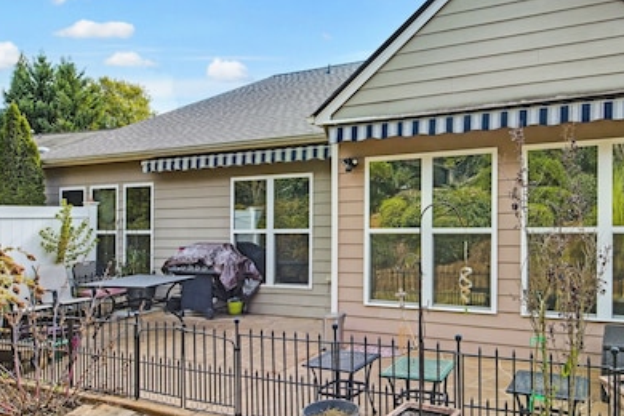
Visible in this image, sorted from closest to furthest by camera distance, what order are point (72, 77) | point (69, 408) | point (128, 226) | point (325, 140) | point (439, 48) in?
point (69, 408)
point (439, 48)
point (325, 140)
point (128, 226)
point (72, 77)

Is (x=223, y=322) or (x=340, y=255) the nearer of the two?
(x=340, y=255)

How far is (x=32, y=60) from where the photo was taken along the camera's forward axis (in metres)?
32.3

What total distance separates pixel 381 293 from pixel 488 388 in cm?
240

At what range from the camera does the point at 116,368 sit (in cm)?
645

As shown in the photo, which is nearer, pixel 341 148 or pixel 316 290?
pixel 341 148

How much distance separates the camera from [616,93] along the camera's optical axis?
213 inches

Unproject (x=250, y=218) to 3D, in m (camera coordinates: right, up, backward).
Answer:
(-1.19, -0.23, -10.49)

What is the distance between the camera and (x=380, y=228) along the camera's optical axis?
7516mm

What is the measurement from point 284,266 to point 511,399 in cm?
579

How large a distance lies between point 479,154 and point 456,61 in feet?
4.20

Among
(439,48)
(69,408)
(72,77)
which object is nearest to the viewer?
(69,408)

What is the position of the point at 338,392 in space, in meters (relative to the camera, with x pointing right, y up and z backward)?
(0.25, -1.72, -4.67)

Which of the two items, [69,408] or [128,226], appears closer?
[69,408]

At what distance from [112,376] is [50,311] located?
2422 millimetres

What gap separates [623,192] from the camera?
5735 mm

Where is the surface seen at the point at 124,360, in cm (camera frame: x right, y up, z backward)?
(-210, -174, -603)

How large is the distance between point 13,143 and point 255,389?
10328 mm

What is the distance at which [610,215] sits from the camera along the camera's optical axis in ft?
18.9

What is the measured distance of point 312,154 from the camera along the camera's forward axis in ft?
29.5

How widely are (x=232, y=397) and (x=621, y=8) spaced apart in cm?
617

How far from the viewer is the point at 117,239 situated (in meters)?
12.5

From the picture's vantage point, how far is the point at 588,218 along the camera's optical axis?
19.3ft
